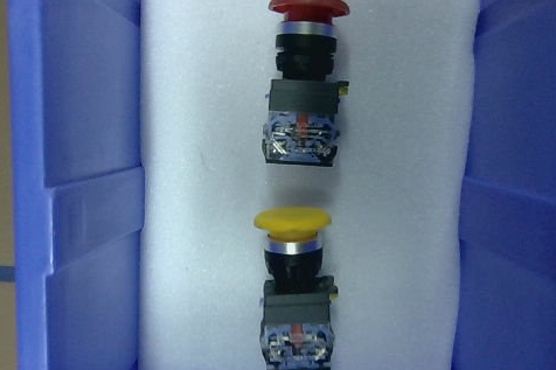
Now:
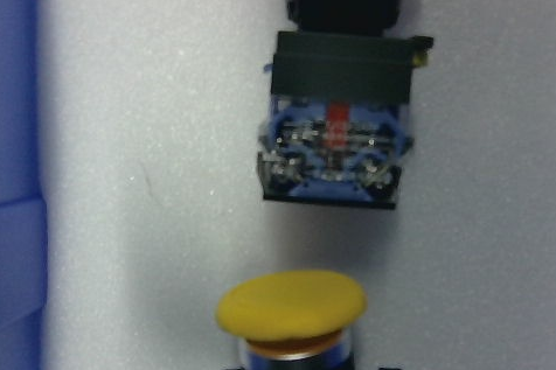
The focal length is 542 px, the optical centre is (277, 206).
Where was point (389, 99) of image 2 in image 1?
[328, 112]
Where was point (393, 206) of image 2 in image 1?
[331, 165]
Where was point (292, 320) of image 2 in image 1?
[281, 223]
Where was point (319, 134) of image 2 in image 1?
[293, 129]
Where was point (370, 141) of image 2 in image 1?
[319, 132]
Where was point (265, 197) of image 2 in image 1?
[267, 162]
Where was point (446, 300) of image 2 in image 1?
[367, 220]
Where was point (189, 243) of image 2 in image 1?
[224, 191]
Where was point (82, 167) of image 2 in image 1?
[165, 149]
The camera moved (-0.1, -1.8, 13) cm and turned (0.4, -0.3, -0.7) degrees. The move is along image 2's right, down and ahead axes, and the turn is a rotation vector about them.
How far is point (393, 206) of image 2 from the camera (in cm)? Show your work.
Match in image 1: (331, 165)
Lens distortion: small
Without the rotation = (331, 165) rotated by (-0.4, 0.3, 0.7) degrees = (334, 169)
Disparity in x = 334 - 393 = -59 px
Pixels from centre = 334 - 277 = 57 px
Depth = (focal length * move right - pixels from centre * move ahead) / disparity = (542 * (-0.1) - 57 * 13) / (-59) = (-54.2 - 741) / (-59) = -795.2 / (-59) = 13.5 cm
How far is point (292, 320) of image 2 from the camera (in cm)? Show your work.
Match in image 1: (281, 223)
Lens distortion: small
Without the rotation = (281, 223) rotated by (-0.4, 0.3, 0.7) degrees = (284, 227)
Disparity in y = 227 - 320 = -93 px
Pixels from centre = 227 - 206 = 21 px
Depth = (focal length * move down - pixels from centre * move ahead) / disparity = (542 * (-1.8) - 21 * 13) / (-93) = (-975.6 - 273) / (-93) = -1248.6 / (-93) = 13.4 cm
